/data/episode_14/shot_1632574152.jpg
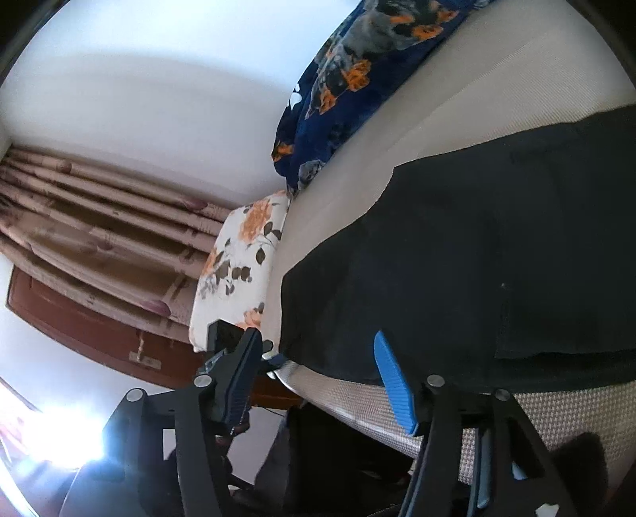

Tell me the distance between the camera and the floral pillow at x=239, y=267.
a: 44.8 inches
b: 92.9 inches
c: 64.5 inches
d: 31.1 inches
d
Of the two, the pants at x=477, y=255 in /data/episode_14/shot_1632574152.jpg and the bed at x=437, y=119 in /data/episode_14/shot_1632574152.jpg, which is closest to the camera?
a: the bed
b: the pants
b
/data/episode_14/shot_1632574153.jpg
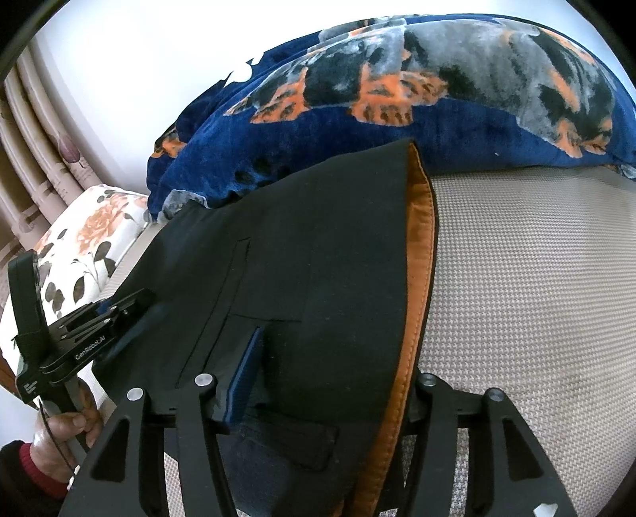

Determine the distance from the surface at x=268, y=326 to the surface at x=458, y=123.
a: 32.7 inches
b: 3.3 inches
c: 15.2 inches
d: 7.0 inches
d
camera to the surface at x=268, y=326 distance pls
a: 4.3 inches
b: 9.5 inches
a
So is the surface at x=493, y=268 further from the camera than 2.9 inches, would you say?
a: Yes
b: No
a
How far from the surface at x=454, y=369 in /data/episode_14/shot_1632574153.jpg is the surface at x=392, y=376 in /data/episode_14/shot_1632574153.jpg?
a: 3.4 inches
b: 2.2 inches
b
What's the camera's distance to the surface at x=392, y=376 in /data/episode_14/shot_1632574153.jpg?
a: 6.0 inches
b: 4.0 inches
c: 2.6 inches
c
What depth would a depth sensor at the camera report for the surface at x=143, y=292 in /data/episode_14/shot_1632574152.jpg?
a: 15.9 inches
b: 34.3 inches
b
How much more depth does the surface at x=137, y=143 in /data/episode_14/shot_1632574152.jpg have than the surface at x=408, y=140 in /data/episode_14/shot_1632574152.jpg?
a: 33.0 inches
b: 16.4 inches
b
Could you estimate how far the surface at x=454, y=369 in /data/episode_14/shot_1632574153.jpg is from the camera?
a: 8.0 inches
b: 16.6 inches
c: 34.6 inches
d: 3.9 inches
d
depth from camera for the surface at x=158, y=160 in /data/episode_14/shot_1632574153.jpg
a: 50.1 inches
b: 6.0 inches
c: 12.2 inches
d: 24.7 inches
c
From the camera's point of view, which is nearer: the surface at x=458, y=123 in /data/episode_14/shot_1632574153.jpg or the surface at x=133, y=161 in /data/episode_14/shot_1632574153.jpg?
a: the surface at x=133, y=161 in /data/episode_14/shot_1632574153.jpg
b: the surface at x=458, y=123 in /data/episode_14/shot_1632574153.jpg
b
